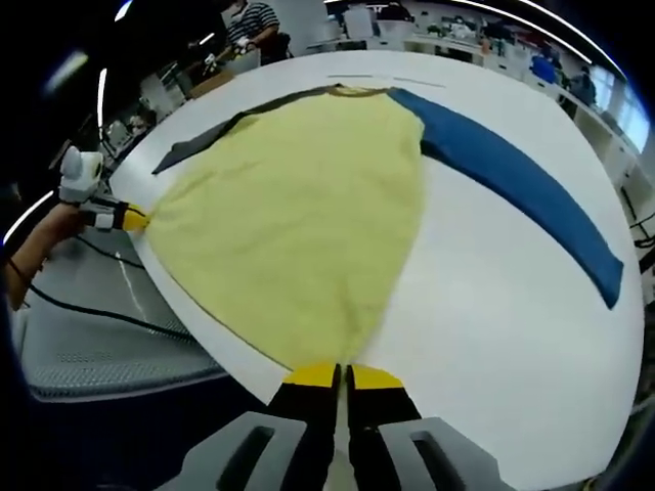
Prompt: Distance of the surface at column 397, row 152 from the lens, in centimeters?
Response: around 19.7cm

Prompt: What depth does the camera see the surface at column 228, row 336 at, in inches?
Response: around 5.5in

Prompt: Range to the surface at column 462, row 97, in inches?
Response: around 10.7in

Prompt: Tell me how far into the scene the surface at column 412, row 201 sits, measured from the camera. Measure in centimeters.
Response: around 16.7cm

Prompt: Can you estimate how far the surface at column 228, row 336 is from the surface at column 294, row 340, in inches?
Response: around 2.1in

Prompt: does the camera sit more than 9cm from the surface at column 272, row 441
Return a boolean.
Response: false

